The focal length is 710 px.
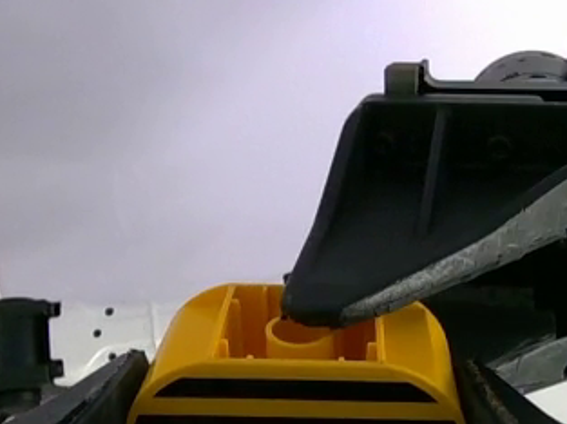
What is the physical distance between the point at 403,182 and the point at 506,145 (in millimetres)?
29

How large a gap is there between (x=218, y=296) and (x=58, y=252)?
77.3 cm

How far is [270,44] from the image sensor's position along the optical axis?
0.774m

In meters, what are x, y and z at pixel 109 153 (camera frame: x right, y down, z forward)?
(-0.194, -0.064, 0.817)

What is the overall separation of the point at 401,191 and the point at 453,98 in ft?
0.105

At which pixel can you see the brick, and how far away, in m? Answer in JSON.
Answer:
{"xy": [294, 388], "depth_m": 0.121}

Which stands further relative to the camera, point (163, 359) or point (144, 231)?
point (144, 231)

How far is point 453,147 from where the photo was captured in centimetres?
18.0

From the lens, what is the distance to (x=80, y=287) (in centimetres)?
90.3

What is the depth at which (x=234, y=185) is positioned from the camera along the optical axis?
85.5 cm

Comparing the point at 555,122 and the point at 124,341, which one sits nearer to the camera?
the point at 555,122

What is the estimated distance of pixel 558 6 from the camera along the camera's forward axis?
78.5 cm

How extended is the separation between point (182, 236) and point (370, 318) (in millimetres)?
763

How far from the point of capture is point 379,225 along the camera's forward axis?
0.154 m

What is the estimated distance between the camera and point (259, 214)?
0.880m

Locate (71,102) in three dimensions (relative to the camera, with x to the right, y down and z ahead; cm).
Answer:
(-22.4, -11.5, 78.3)

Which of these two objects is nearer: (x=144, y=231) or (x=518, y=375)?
(x=518, y=375)

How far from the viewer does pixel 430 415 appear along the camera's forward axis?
0.118 meters
